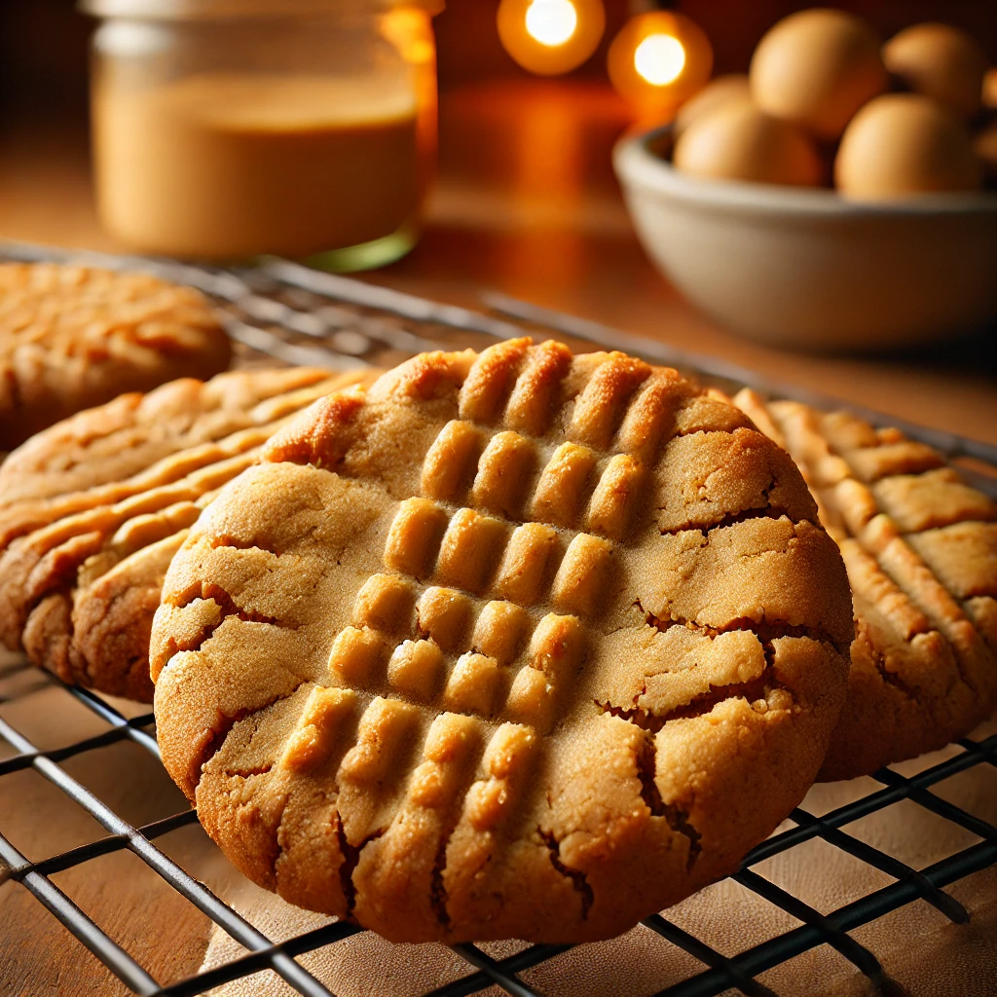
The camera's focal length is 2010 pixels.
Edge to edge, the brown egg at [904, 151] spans 4 centimetres.
